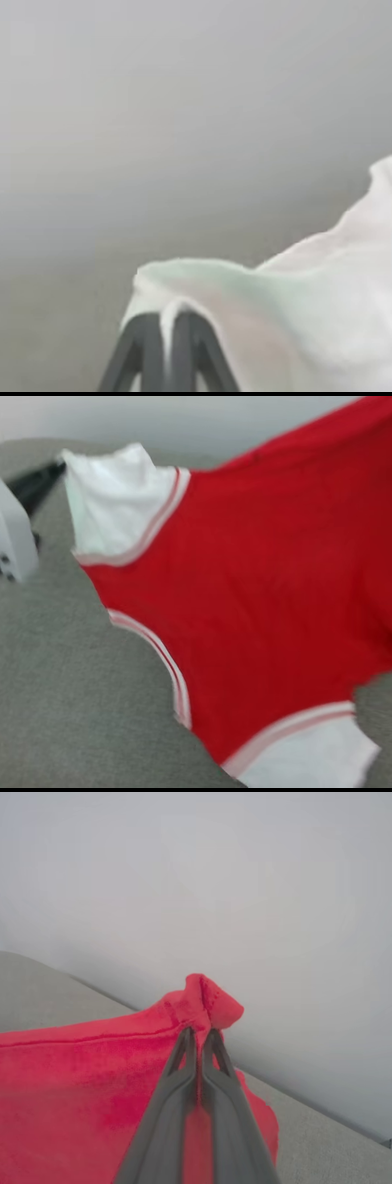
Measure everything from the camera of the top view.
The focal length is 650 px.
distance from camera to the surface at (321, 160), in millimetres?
Roughly 654 millimetres.
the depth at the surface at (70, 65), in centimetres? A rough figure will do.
Roughly 51 centimetres.
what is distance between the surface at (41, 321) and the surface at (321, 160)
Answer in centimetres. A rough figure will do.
Roughly 35 centimetres.
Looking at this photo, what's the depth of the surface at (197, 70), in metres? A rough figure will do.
Roughly 0.55 metres.
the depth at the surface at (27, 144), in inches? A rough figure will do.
Roughly 21 inches.
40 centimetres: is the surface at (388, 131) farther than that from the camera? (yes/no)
Yes.
